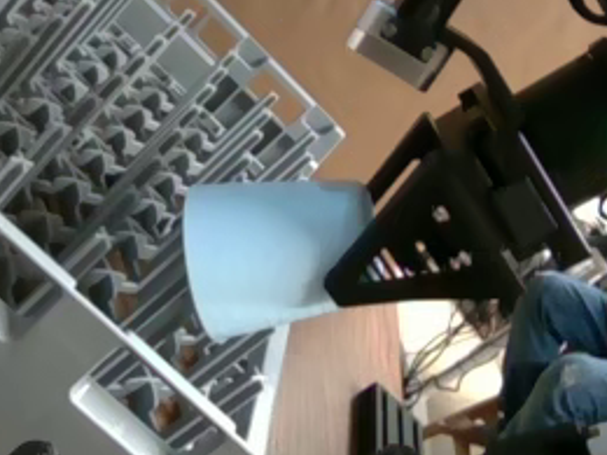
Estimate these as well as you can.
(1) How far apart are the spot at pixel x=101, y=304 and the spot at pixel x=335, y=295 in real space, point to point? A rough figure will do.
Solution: They're about 18 centimeters apart.
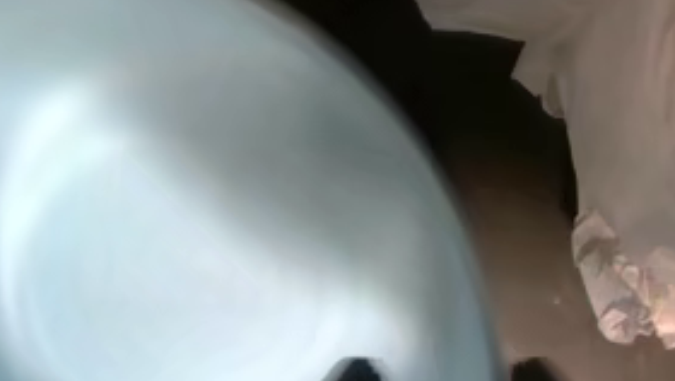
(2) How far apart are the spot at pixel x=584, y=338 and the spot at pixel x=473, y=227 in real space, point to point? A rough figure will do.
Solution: They're about 3 centimeters apart.
